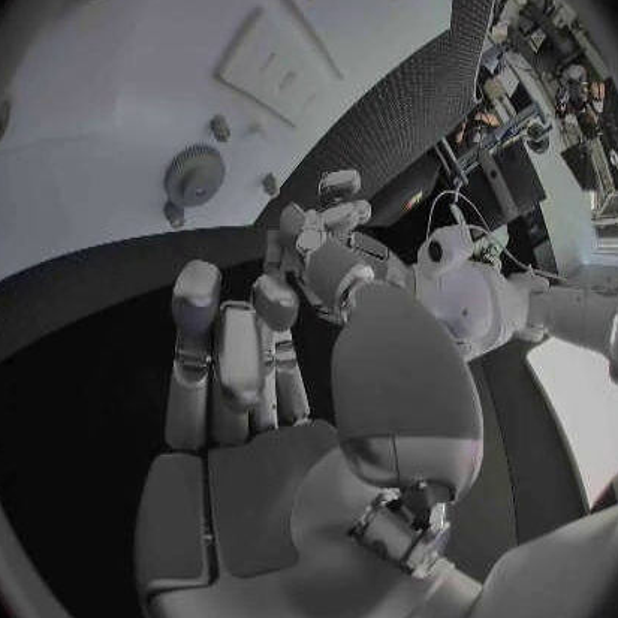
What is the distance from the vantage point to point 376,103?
22.4cm

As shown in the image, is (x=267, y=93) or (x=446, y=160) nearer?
(x=267, y=93)

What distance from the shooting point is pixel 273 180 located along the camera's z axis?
243mm

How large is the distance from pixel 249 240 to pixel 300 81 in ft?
0.941

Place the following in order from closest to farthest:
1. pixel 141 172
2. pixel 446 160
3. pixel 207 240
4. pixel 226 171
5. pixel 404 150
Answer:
pixel 141 172 → pixel 226 171 → pixel 207 240 → pixel 404 150 → pixel 446 160

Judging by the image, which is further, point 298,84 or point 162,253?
point 162,253

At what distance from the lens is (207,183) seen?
0.166 meters

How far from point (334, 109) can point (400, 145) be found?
28.0cm

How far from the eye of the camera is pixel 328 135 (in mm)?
244

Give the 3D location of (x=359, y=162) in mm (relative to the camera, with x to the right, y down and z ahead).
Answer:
(104, -240, 365)

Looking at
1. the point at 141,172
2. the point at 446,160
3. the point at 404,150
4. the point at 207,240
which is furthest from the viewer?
the point at 446,160

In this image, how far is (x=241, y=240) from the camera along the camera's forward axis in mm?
376

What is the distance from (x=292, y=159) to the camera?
24.7cm

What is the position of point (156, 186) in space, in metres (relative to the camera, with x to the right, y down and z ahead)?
(-0.144, -0.092, 0.145)

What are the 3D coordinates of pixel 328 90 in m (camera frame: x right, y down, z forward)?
(0.020, -0.185, 0.165)

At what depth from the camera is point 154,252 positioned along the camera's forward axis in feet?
0.728

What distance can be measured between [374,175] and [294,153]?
32.6cm

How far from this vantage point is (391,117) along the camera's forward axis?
269 mm

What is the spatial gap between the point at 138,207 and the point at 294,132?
7.14 inches

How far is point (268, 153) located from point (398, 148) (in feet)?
1.153

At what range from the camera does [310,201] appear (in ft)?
1.339

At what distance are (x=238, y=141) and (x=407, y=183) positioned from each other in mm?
1306

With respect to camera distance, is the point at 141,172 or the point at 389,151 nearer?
the point at 141,172
